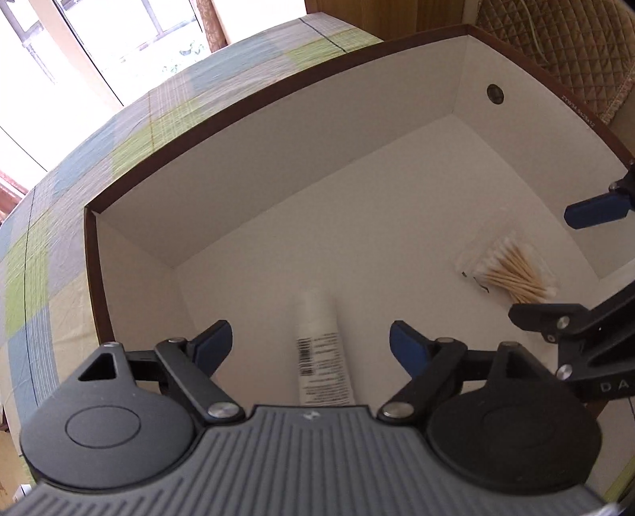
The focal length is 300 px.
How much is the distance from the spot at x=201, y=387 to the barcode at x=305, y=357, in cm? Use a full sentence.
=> A string stretched from the spot at x=201, y=387 to the barcode at x=305, y=357 would measure 12.7 cm.
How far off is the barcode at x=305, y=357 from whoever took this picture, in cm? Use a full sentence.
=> The distance from the camera to the barcode at x=305, y=357 is 19.0 cm.
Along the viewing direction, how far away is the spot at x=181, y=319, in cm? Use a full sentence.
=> The spot at x=181, y=319 sits 21.3 cm from the camera.
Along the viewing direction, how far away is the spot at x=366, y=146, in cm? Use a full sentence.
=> The range from the camera to the spot at x=366, y=146 is 26.0 cm.
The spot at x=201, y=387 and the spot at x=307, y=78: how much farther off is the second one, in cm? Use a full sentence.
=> The extra depth of the spot at x=307, y=78 over the spot at x=201, y=387 is 10.1 cm.
